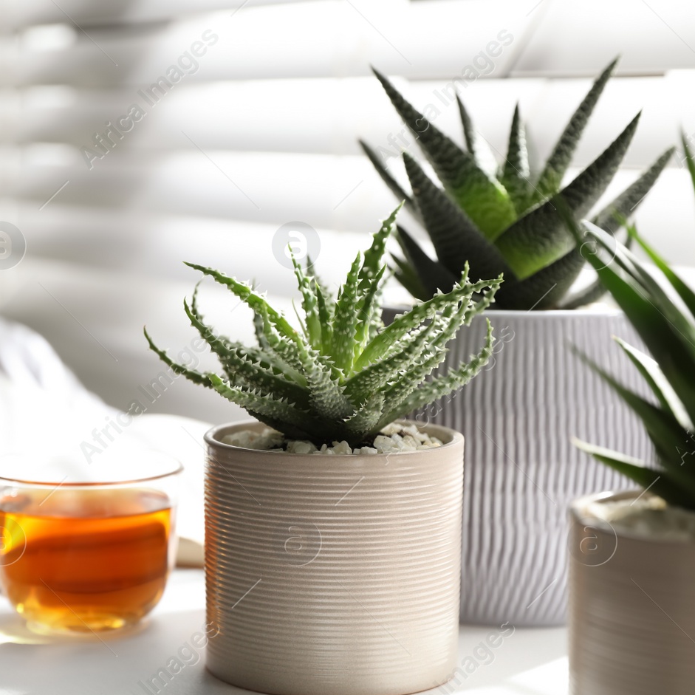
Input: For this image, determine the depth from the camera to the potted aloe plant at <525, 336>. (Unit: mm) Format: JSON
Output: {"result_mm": 676}
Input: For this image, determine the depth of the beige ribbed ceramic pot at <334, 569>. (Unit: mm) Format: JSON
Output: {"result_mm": 610}
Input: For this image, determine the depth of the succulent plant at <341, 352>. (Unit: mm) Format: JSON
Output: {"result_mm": 617}
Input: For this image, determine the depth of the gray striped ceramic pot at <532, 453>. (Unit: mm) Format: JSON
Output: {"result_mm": 682}
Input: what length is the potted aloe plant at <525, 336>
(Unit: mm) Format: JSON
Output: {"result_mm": 200}
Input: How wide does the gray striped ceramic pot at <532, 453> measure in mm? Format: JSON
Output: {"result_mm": 123}
